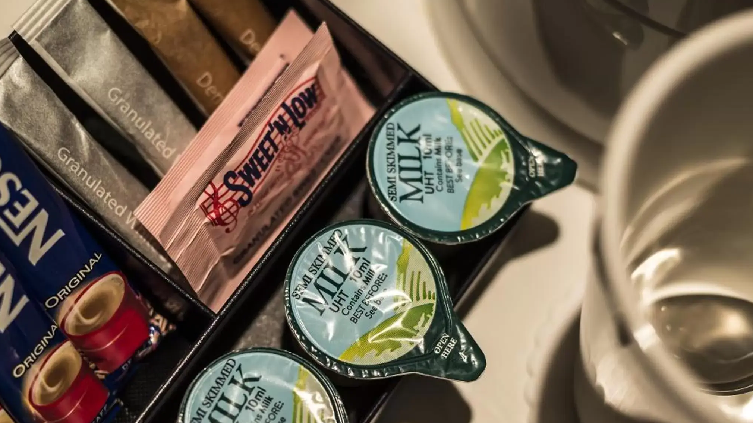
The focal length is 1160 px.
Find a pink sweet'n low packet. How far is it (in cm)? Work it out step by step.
Pixel: (256, 159)
Opposite edges: (182, 271), (332, 43)
Size in the image = √((332 − 182)² + (271 − 43)²) = 273 px
True size ≈ 6.9 cm
Distance from the camera = focal length × true size / size in the image = 1160 × 6.9 / 273 = 29.3 cm
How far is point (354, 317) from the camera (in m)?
0.273
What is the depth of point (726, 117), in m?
0.219
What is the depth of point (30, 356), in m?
0.257
